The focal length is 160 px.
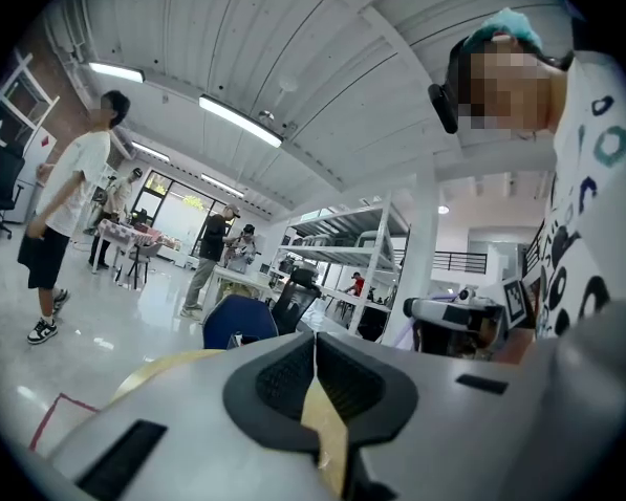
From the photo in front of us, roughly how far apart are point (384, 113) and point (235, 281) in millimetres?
2761

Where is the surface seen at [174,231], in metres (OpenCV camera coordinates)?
(-4.499, -0.660, 4.198)

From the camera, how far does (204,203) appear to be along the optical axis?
469.6cm

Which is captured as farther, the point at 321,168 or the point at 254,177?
the point at 254,177

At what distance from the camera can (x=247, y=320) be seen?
88.0 centimetres

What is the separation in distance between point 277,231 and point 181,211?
332.5cm

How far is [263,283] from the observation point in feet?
7.630

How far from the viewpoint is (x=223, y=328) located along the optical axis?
0.775 meters

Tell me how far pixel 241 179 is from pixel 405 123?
3698 millimetres

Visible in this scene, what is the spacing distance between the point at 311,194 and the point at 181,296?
138.73 inches

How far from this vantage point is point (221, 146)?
8.893 ft

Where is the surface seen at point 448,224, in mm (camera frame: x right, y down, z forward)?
(6223, -1226, 5972)

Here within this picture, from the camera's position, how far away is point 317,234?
2.793 m

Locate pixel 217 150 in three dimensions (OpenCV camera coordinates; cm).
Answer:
(-209.6, -222.2, 287.0)

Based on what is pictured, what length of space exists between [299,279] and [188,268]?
4.914 meters

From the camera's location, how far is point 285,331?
1.376 m

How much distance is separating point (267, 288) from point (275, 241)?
330.5 cm

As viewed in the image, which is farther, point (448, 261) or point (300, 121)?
point (448, 261)

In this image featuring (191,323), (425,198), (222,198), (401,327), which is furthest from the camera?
(222,198)

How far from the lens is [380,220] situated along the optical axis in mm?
1589

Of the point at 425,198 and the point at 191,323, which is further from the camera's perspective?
the point at 191,323

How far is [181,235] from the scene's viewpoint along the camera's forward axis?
4.337 m

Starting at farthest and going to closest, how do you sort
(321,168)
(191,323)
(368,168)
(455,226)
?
(455,226), (321,168), (368,168), (191,323)
